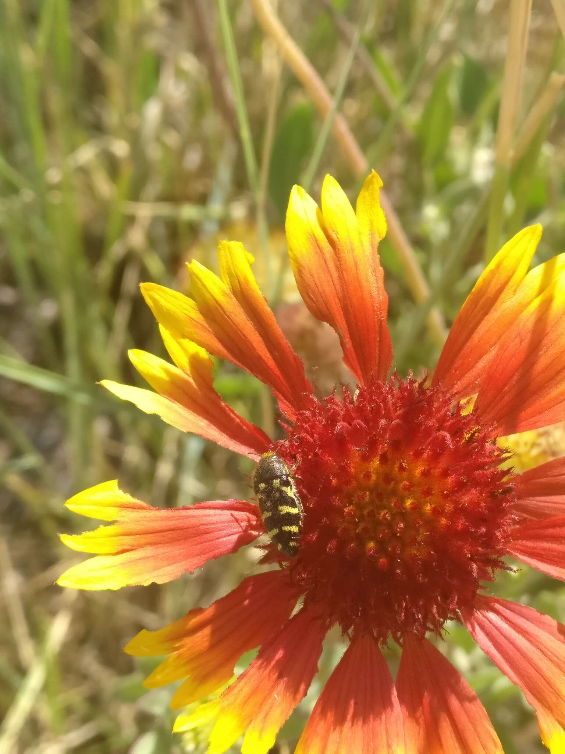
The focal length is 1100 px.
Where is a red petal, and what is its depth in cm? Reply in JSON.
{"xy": [343, 270], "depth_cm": 10.6}
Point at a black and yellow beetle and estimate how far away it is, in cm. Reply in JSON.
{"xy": [279, 503], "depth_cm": 9.6}
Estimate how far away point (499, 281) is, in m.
0.103
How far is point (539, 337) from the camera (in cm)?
10.3
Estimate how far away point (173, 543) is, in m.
0.101
